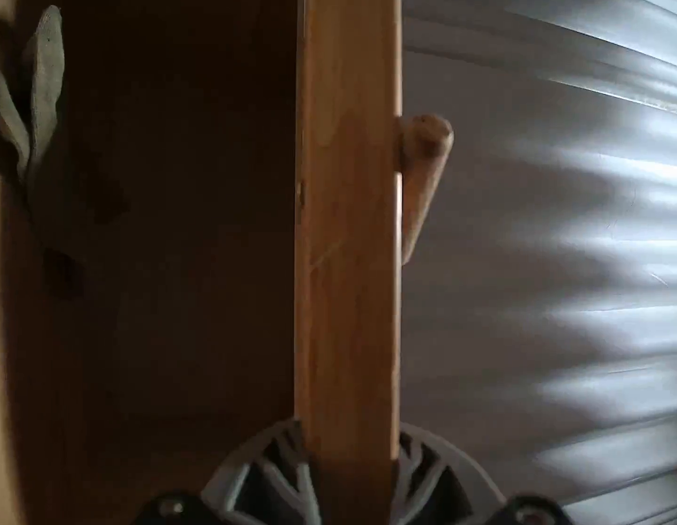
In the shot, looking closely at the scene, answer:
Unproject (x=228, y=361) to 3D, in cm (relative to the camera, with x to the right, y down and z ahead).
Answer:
(-12.4, 10.9, 50.6)

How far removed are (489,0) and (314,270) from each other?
4.405 ft

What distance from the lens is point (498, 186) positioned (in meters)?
1.244

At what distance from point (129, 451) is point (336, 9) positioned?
0.418 meters

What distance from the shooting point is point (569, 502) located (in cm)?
138.9

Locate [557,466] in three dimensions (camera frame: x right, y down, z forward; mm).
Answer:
(707, 654, 1368)

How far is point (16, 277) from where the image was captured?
0.792 feet

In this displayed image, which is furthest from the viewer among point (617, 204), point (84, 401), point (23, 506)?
point (617, 204)

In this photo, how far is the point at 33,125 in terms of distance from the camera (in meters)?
0.208

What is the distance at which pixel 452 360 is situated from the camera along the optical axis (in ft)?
4.021

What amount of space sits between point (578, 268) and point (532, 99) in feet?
1.713

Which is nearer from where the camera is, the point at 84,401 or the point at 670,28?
the point at 84,401

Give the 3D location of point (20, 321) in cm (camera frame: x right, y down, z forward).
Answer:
(-18.1, 3.2, 24.6)

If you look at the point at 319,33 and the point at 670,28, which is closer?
the point at 319,33

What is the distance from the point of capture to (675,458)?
1.510m

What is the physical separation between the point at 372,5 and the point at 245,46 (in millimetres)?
350

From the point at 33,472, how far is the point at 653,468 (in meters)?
1.930

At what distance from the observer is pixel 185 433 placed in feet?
1.454

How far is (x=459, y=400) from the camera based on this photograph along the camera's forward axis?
1.239 meters

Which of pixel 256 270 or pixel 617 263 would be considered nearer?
pixel 256 270

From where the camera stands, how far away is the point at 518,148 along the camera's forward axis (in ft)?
4.112

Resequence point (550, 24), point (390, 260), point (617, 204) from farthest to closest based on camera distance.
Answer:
point (617, 204) → point (550, 24) → point (390, 260)

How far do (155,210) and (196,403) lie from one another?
215mm
